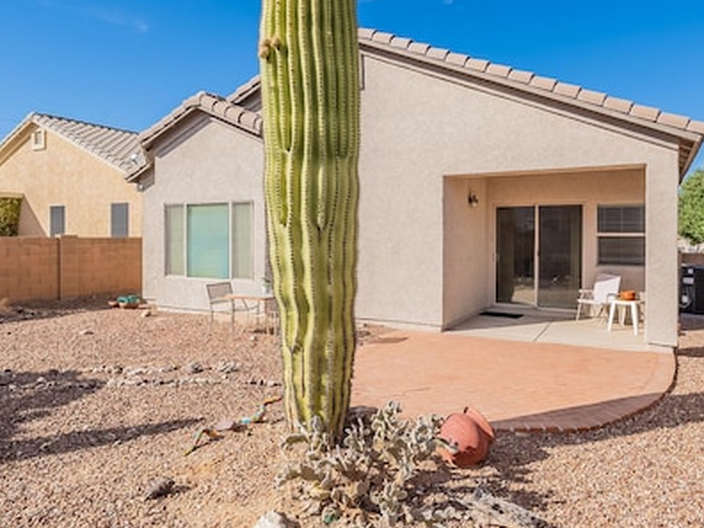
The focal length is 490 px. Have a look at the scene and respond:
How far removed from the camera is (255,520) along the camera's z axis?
3.77 m

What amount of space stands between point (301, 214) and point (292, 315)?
86cm

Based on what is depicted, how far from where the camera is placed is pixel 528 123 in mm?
9239

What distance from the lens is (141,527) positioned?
3843mm

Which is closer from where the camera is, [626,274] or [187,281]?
[626,274]

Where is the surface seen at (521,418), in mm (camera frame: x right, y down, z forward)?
(1975, 1777, 5561)

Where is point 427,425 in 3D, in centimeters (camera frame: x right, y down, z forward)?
(66, 136, 416)

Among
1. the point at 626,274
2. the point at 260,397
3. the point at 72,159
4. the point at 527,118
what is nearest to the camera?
the point at 260,397

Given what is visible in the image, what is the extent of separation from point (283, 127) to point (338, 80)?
62cm

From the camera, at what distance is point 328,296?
422 cm

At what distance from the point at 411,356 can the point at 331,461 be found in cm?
505

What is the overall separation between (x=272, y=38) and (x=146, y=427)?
14.3ft

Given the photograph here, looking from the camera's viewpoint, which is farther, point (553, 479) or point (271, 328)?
point (271, 328)

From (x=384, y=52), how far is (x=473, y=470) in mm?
9040

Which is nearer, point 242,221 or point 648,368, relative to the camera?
point 648,368

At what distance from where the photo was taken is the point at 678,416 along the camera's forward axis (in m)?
5.55

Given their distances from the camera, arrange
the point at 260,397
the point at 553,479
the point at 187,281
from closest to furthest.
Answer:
the point at 553,479
the point at 260,397
the point at 187,281

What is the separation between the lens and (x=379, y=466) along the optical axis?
403 centimetres

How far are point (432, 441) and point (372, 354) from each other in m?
4.76

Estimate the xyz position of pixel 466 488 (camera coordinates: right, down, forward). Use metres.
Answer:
(0.97, 1.85, 4.08)

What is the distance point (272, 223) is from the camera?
419cm

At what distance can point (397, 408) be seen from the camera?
14.5ft

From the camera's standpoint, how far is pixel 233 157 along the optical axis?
1220 cm
